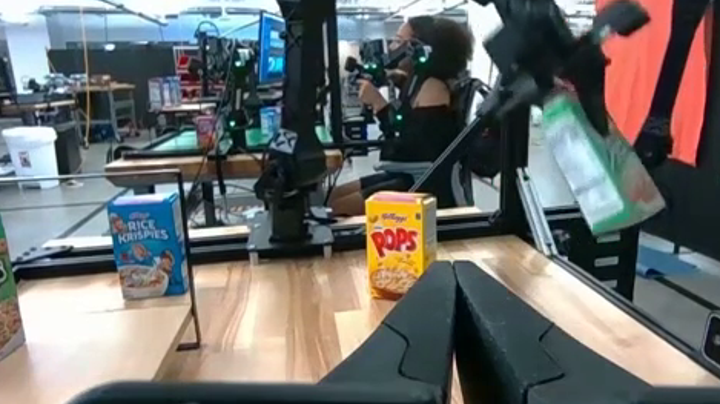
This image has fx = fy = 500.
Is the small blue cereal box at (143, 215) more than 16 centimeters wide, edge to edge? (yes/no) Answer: No.
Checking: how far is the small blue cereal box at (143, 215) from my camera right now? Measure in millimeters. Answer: 484 millimeters.
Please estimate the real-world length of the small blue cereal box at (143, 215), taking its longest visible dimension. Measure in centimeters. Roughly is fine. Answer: 10 centimeters.
